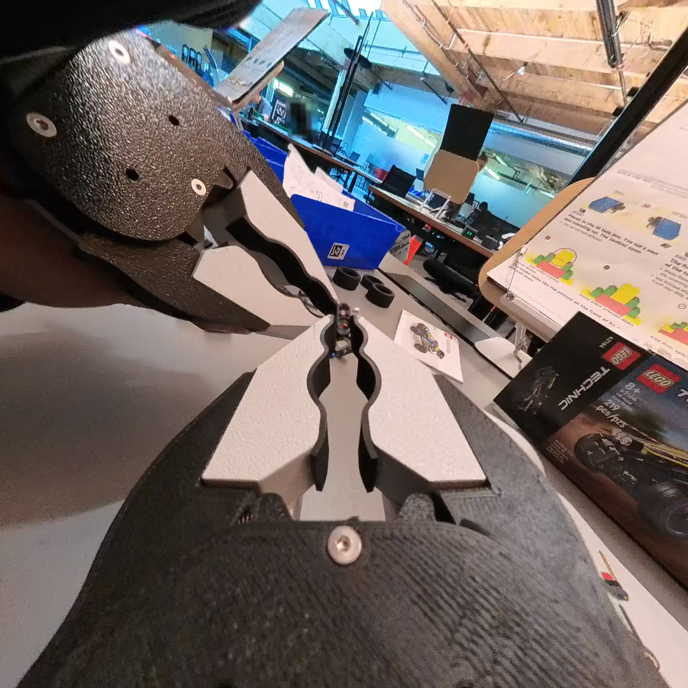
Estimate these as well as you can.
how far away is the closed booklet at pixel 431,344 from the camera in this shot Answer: 42.9 centimeters
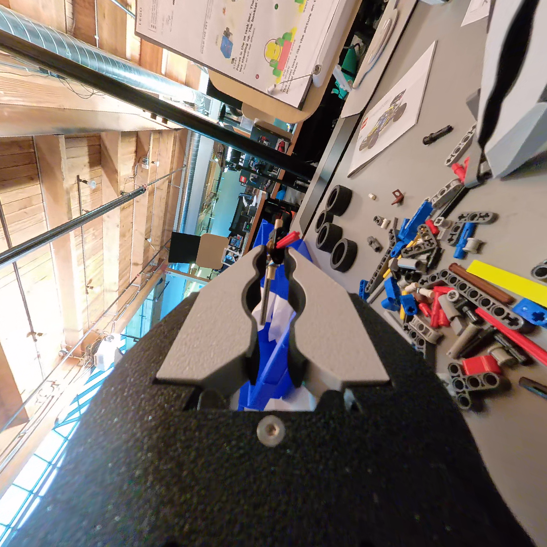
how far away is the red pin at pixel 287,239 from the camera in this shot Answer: 12.6 centimeters
